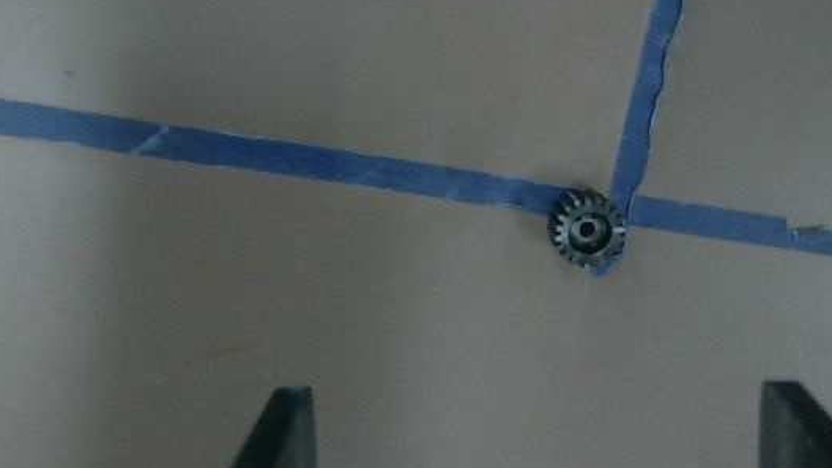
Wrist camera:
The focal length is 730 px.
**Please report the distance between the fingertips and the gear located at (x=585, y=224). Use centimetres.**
7.0

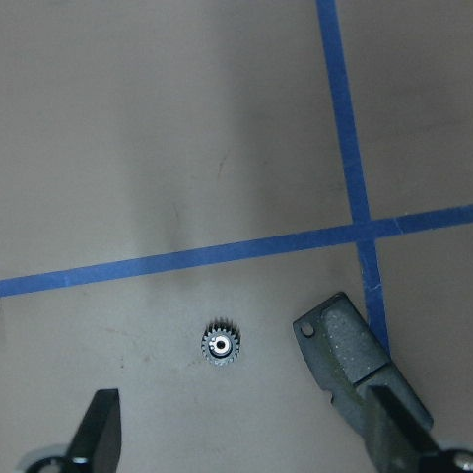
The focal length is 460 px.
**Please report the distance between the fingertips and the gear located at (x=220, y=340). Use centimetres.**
9.6

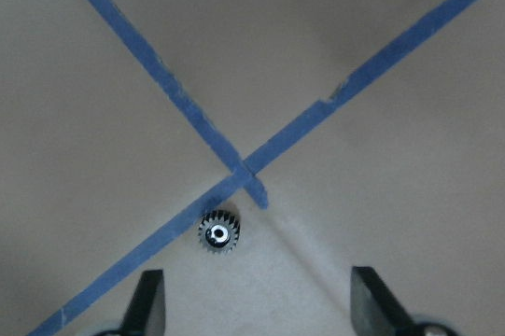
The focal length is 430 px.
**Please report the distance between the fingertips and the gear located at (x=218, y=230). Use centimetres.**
7.5

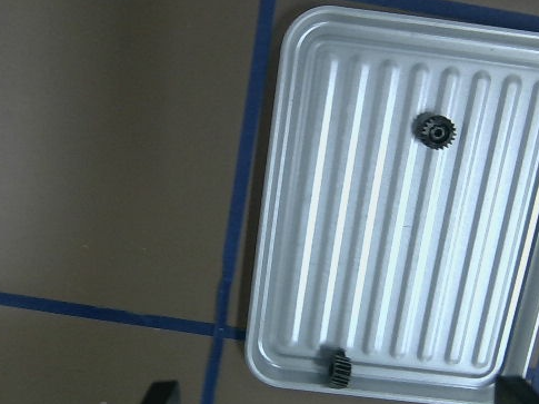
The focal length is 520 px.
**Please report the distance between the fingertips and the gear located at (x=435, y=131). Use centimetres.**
22.0

